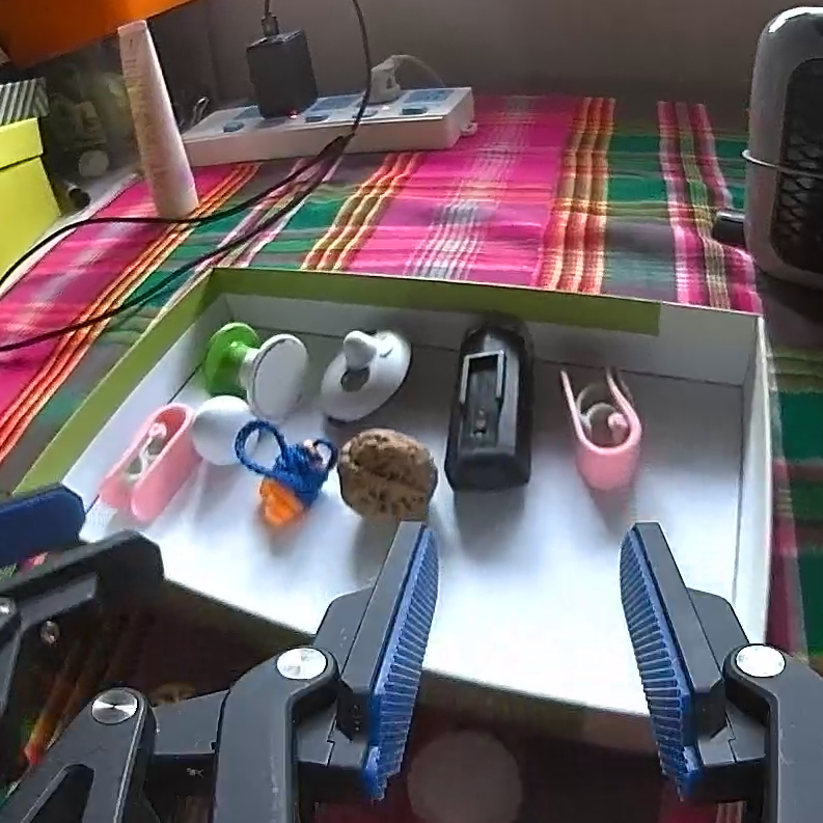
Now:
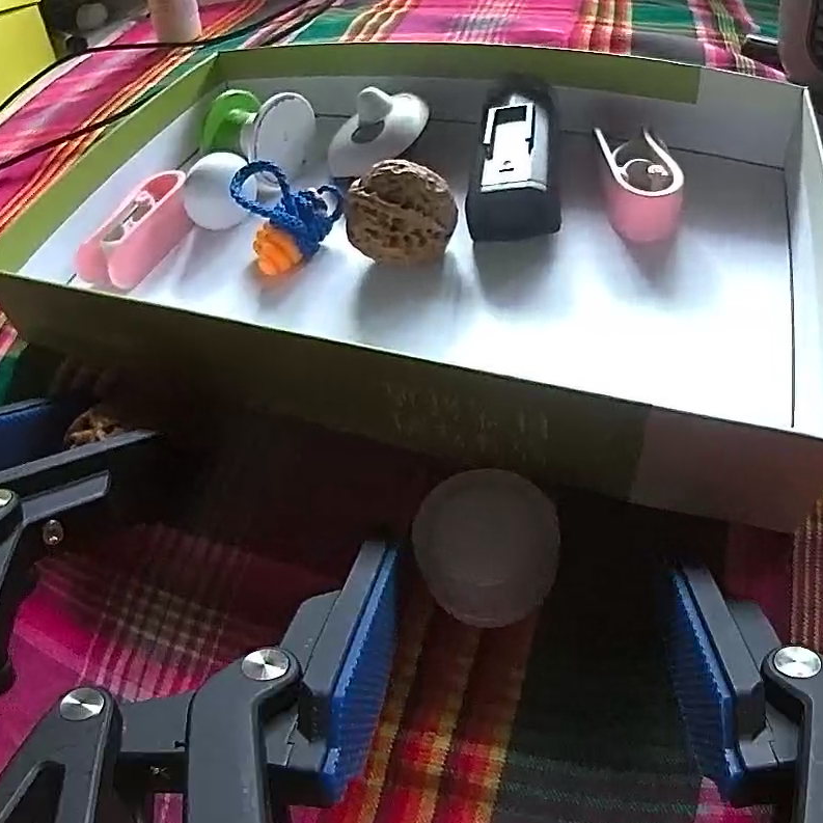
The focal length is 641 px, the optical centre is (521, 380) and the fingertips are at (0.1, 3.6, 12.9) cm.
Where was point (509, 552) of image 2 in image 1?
[480, 791]
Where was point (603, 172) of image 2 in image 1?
[569, 418]
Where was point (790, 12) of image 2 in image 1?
[754, 205]
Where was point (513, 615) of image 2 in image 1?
out of view
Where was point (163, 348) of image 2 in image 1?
[186, 600]
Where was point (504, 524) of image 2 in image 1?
[476, 769]
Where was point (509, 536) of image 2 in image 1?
[479, 778]
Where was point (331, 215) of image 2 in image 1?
[326, 466]
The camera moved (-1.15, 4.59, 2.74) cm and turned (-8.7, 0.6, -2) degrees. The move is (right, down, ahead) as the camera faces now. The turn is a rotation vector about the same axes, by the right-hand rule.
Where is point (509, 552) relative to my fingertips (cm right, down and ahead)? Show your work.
In image 1: (480, 791)
Lens distortion: too large to triangulate
Depth by eye ≈ 11.0 cm
Right of the camera = (x − centre x) × depth ÷ focal length = (509 − 521) × 11.0 ÷ 641 = -0.2 cm
Down from the camera = (y − centre y) × depth ÷ focal length = (552 − 380) × 11.0 ÷ 641 = 3.0 cm
Offset = (right, down, depth) − fingertips = (-0.2, 3.0, 11.0) − (0.1, 3.6, 12.9) = (-0.3, -0.6, -1.9) cm
Between the fingers? maybe
